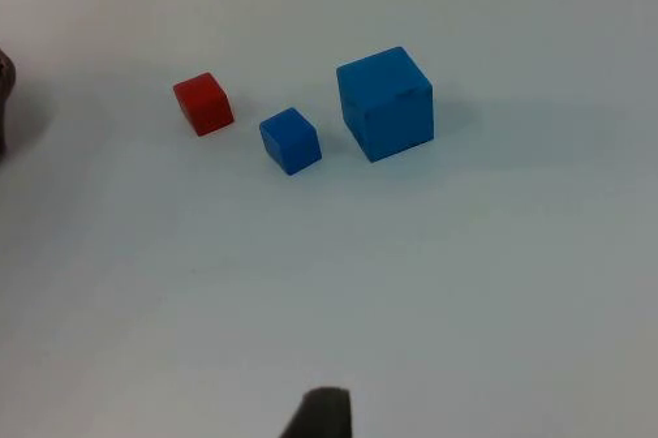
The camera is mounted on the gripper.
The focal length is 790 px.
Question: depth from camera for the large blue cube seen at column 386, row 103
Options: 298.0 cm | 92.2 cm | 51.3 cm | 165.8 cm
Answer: 51.3 cm

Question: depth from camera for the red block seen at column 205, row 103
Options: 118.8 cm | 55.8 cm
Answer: 55.8 cm

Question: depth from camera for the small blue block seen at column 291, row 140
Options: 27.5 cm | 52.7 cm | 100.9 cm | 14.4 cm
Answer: 52.7 cm

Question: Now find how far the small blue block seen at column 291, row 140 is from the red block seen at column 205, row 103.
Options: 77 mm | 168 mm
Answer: 77 mm

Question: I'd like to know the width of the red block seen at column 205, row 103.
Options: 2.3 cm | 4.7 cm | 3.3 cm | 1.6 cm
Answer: 3.3 cm

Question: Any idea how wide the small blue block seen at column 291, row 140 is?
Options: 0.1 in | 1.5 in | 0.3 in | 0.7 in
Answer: 1.5 in

